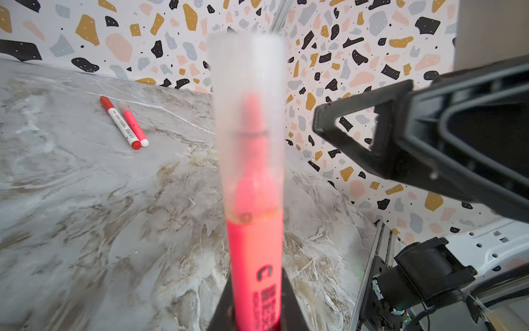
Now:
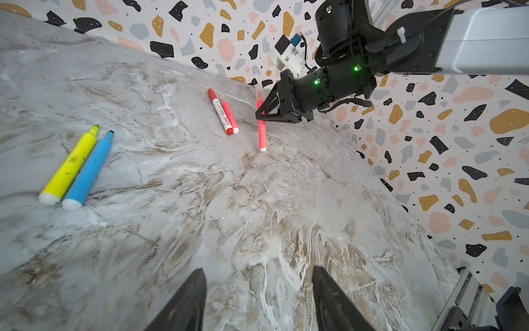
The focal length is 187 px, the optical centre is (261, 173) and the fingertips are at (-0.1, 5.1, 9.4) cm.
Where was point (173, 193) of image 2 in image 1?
[52, 243]
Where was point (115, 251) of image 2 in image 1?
out of view
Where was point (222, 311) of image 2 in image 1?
out of view
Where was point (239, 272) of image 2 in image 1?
[163, 311]
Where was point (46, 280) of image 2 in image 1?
out of view
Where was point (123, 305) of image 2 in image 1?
out of view
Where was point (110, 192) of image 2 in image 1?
out of view
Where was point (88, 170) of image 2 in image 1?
out of view
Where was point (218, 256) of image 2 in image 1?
[132, 302]
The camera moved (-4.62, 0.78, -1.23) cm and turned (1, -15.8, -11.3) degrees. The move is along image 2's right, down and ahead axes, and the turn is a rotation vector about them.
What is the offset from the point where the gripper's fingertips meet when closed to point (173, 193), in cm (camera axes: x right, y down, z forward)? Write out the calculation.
Match in image 1: (52, 243)
Lens distortion: small
Corrected for the turn = (52, 243) rotated by (-1, 15.8, 11.3) degrees = (135, 202)
Shift in x = 135 - 173 = -38 px
Pixels from centre = 135 - 261 = -126 px
Depth = (focal length · move right - pixels from centre · move ahead) / shift = (187 · (-4.62) - (-126) · (-1.23)) / (-38) = (-863.94 - 154.98) / (-38) = -1018.92 / (-38) = 26.8 cm
Right of the camera ≈ -12.6 cm
Down from the camera ≈ 2.7 cm
Offset = (right, down, depth) - fingertips = (-12.6, 2.7, 26.8) - (-0.1, 5.1, 9.4) = (-12.5, -2.4, 17.4) cm
Is that point where the fingertips would close? no
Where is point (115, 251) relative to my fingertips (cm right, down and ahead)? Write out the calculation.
Match in image 1: out of view, so can't triangulate
Depth ≈ 19.8 cm
Right of the camera ≈ -15.5 cm
Down from the camera ≈ 7.7 cm
Offset = (right, down, depth) - fingertips = (-15.5, 7.7, 19.8) - (-0.1, 5.1, 9.4) = (-15.4, 2.6, 10.4) cm
Is that point where the fingertips would close? no
